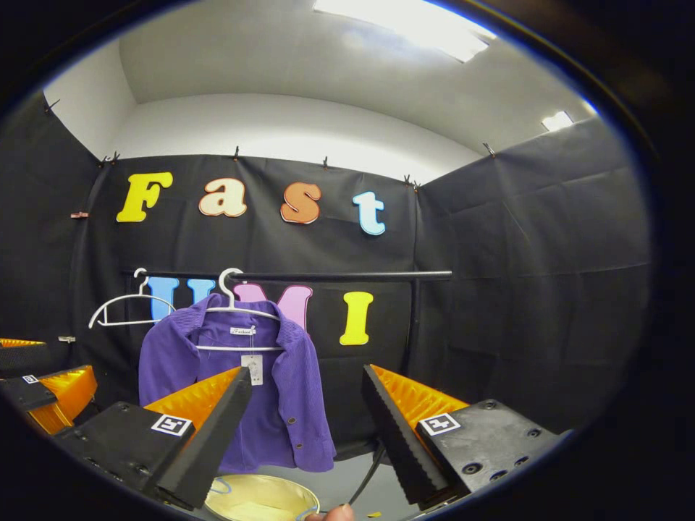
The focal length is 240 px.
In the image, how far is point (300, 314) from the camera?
0.96 m

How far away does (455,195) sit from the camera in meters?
1.15

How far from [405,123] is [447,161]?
1.844 feet

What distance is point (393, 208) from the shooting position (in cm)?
127.0

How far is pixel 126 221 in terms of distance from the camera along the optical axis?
668 mm

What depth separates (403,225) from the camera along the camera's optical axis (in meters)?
1.28

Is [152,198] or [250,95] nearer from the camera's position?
[152,198]

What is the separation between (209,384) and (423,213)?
1.41m

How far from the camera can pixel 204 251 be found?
33.01 inches

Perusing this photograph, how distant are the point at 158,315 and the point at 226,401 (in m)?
0.97

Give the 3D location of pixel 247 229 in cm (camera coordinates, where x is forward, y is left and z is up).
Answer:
(93.2, 43.2, 15.6)

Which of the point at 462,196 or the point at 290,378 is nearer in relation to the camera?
the point at 290,378

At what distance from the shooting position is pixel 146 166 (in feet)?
2.44

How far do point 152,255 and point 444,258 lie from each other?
139.9 cm

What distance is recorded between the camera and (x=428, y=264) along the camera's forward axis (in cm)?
123.4

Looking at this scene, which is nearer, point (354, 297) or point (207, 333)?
point (207, 333)

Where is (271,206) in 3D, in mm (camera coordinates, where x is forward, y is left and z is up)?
(993, 339, 284)
